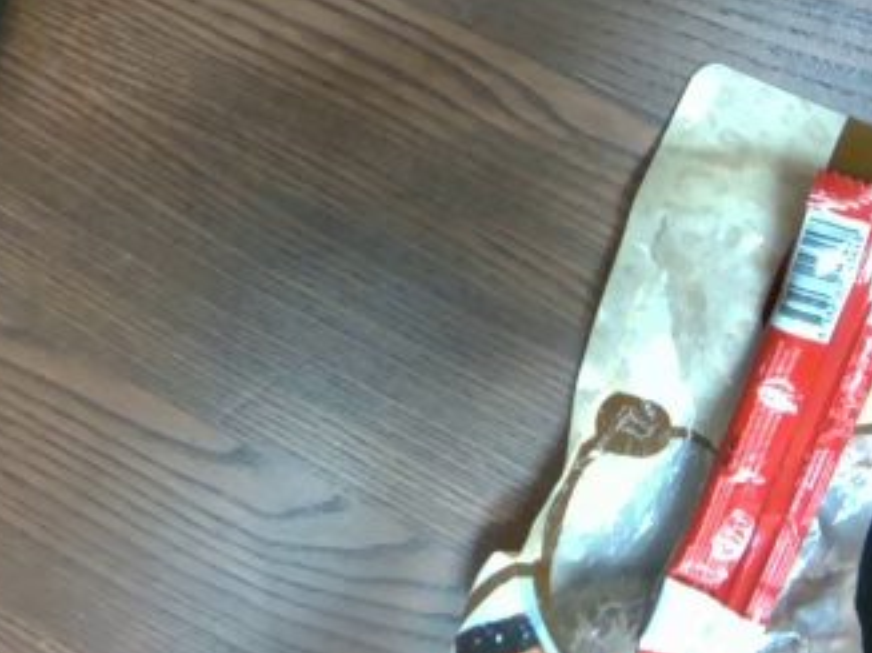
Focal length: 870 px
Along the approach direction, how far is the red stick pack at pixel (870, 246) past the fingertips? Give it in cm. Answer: 12 centimetres
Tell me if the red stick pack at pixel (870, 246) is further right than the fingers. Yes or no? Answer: yes
